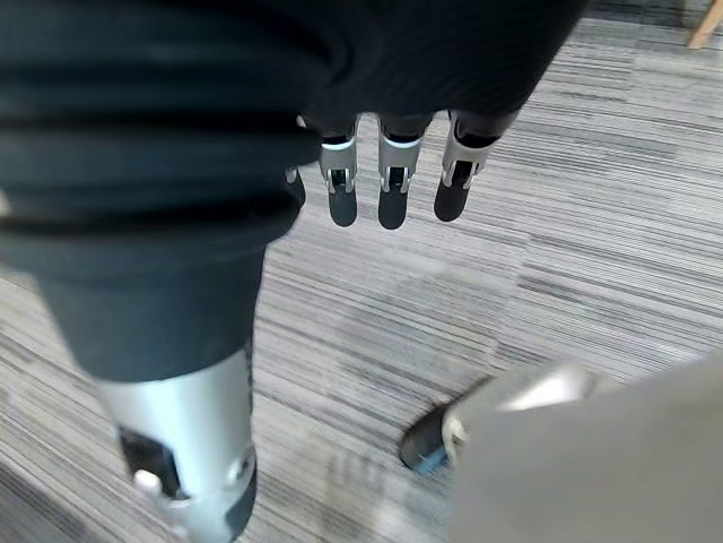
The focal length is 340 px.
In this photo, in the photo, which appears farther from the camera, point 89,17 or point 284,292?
point 284,292

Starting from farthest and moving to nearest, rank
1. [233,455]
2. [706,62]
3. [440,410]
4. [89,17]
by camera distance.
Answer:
[706,62], [440,410], [233,455], [89,17]

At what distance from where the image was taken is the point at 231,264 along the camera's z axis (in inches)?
2.76

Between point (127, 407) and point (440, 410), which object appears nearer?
point (127, 407)

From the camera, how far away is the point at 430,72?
0.065 m

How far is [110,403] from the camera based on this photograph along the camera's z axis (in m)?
0.092

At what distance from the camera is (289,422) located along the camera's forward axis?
573mm

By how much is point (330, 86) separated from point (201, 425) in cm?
9.2

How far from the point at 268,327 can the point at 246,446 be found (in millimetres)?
541

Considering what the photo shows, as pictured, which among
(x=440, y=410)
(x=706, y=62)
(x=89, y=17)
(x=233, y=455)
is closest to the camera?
(x=89, y=17)

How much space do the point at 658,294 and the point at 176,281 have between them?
730 millimetres

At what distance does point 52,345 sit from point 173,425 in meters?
0.824

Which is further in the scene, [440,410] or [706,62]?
[706,62]

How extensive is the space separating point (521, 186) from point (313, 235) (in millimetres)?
422

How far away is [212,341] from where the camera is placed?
9.2 cm

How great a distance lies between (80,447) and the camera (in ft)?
1.978

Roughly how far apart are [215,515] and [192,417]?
0.037 meters

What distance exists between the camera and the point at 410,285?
626 mm

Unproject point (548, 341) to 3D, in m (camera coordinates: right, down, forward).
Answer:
(0.320, 0.092, 0.556)

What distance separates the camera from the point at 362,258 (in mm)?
663

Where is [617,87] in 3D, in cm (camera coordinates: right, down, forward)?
(56.4, -42.0, 71.9)

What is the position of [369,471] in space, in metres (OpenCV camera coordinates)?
(0.028, 0.291, 0.534)

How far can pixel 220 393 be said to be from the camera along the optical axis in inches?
3.88
